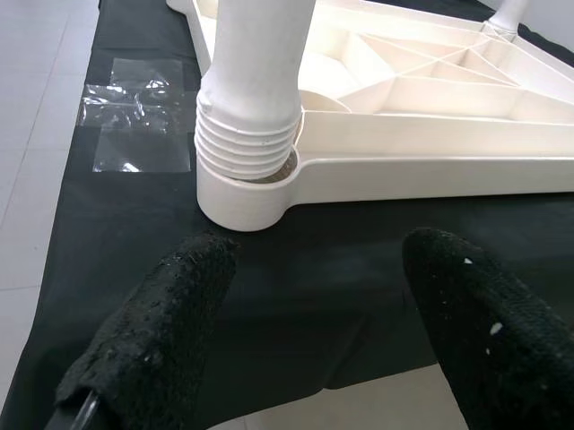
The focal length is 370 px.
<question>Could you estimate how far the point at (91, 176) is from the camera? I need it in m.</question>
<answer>The camera is 0.219 metres from the point at (91, 176).</answer>
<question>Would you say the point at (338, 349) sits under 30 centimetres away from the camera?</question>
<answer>yes</answer>
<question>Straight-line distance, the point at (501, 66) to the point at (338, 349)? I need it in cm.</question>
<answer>I get 40.9 centimetres.</answer>
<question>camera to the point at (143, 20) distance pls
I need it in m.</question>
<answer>Approximately 0.378 metres.</answer>
